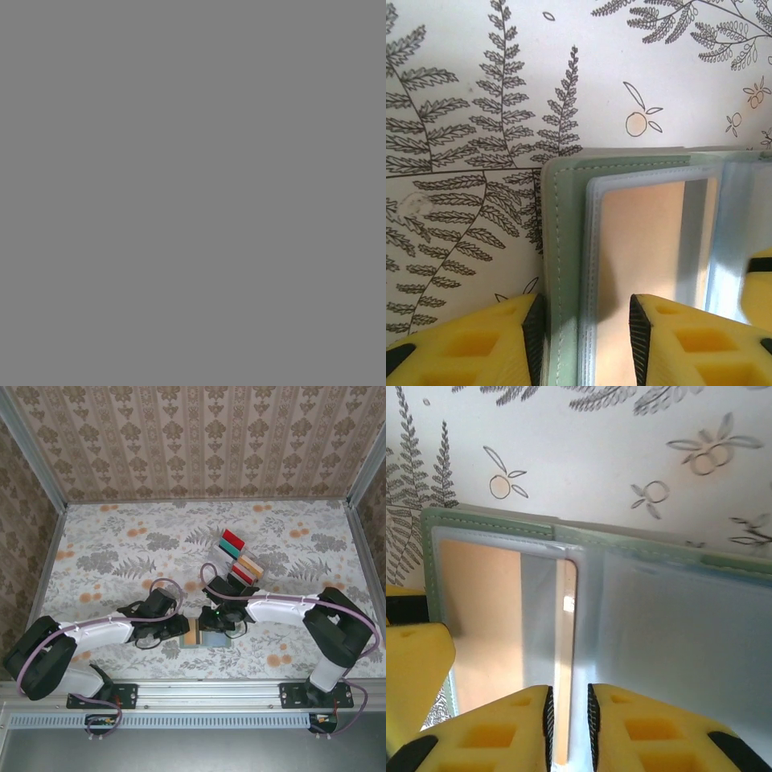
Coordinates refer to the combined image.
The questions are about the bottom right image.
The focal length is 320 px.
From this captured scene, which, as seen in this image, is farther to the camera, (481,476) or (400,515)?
(400,515)

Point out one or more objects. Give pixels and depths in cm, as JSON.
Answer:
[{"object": "beige card", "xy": [481, 619], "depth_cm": 11.6}]

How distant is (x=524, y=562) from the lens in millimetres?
100

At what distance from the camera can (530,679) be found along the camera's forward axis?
0.115 metres

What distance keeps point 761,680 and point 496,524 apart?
9.1 centimetres

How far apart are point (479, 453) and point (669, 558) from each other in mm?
71

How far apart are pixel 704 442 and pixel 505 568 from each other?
0.068 meters

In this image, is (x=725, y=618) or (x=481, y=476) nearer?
(x=725, y=618)

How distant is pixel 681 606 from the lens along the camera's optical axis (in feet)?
0.283

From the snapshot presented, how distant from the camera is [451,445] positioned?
10.8cm

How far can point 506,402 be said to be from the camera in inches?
3.69

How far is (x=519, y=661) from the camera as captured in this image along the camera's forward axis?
114mm

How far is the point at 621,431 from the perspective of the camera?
82mm

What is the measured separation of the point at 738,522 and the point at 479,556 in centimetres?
7.9

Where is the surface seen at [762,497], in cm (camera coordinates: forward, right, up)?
(7.3, 4.2, 1.9)

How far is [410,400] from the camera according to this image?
0.360ft

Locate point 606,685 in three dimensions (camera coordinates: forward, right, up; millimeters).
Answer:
(88, 7, -30)

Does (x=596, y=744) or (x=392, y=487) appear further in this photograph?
(x=392, y=487)
